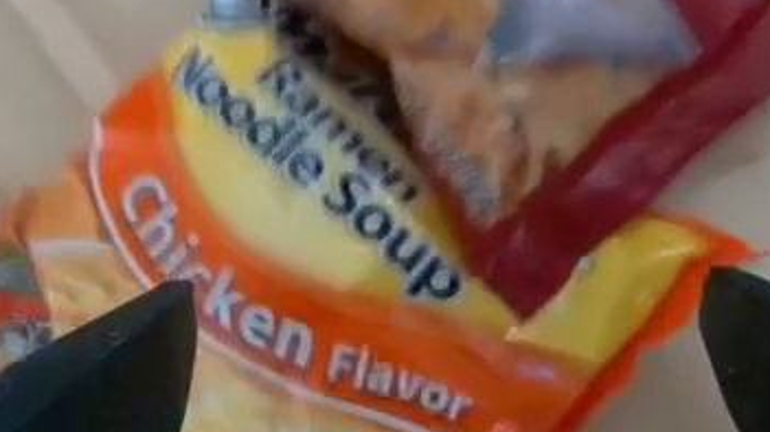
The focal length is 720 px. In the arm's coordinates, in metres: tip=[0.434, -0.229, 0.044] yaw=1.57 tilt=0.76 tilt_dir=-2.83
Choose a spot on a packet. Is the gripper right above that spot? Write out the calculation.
Packet: at (389, 400)
Spot straight below the gripper: (457, 329)
Error right in the picture: about -0.011 m
Error up in the picture: about -0.010 m
Picture right, in the arm's axes = (cos(yaw), sin(yaw)) = (cos(1.57), sin(1.57)) = (0.001, 1.000)
Picture up, in the arm's axes = (-sin(yaw), cos(yaw)) = (-1.000, 0.001)
Move = error right * picture right + error up * picture up = -0.011 * (0.001, 1.000) + (-0.010) * (-1.000, 0.001) = (0.010, -0.011) m
Goal = tip + move = (0.434, -0.229) + (0.010, -0.011) = (0.444, -0.240) m
Distance to move = sqrt(0.010^2 + (-0.011)^2) = 0.015 m
Lined up (within 0.02 m)? 0.015 < 0.02, so yes
